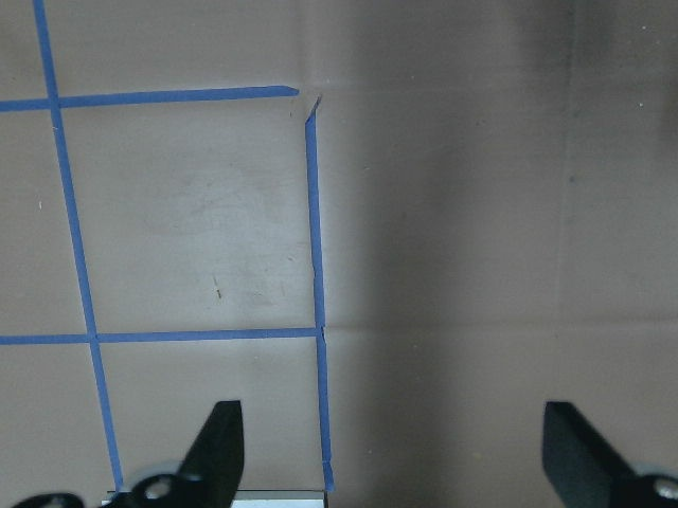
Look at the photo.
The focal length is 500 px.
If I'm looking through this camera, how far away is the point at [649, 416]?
51.5 cm.

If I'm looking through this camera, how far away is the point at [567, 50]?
43.0 cm.

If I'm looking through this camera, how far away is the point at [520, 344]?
49.8 cm.

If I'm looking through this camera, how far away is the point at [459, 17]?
42.6 cm.

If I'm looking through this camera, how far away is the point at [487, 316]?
49.1 cm.

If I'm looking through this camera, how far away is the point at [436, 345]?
49.9 cm.

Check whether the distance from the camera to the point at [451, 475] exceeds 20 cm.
Yes.

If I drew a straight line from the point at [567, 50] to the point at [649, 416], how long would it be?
37.9 cm.

